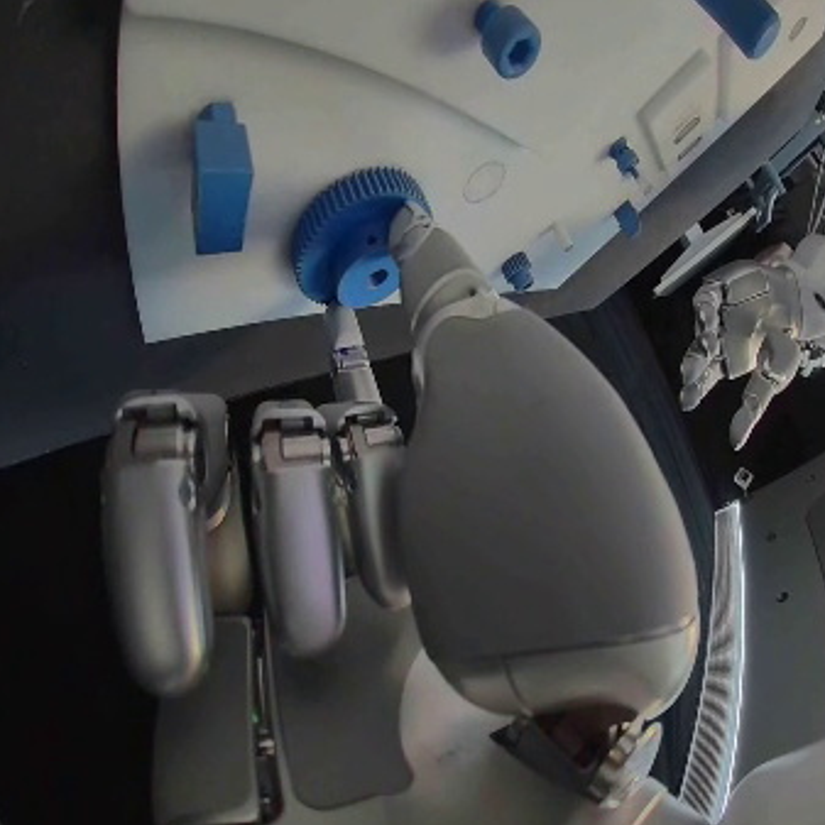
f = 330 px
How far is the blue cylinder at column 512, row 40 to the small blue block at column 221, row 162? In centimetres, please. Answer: 6.8 cm
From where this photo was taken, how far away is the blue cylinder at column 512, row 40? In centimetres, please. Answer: 6.0 cm
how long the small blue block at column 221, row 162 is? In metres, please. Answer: 0.031 m
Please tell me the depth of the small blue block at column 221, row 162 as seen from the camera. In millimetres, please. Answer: 56 mm
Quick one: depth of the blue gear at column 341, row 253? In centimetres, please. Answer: 11.7 cm
